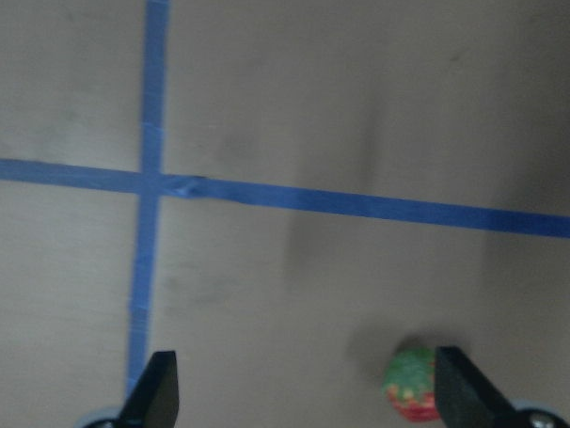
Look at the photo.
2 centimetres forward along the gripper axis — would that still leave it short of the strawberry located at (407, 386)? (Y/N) Y
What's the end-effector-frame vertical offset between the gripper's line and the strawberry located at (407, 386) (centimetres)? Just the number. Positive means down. +2.7
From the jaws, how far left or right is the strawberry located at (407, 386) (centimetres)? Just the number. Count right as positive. +4.9
